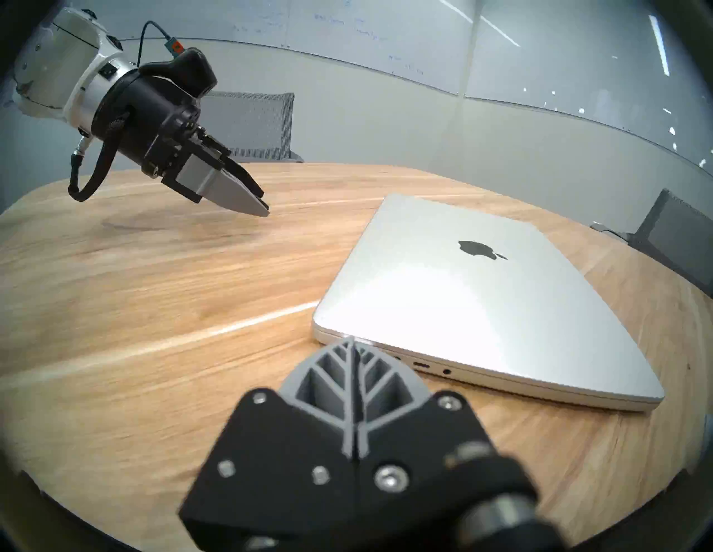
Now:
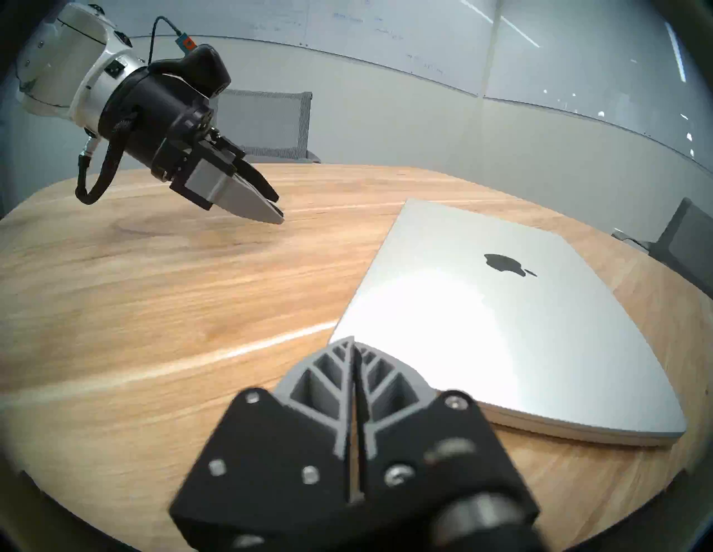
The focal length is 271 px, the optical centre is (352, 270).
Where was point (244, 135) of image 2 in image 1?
[228, 136]
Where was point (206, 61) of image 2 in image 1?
[194, 63]
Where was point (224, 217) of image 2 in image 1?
[212, 213]
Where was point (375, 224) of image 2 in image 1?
[357, 217]
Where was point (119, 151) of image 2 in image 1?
[113, 149]
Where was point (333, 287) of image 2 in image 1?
[317, 273]
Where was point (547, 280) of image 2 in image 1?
[518, 262]
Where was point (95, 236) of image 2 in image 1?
[88, 232]
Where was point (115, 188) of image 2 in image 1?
[105, 188]
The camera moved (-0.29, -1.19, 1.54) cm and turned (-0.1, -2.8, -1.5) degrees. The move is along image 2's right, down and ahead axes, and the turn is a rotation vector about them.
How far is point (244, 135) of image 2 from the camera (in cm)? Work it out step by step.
Same point in image 1: (228, 136)
Lens distortion: too large to triangulate
Depth by eye ≈ 115.7 cm
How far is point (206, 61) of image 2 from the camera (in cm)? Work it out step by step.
Same point in image 1: (194, 63)
Lens distortion: too large to triangulate
Depth by eye ≈ 18.7 cm
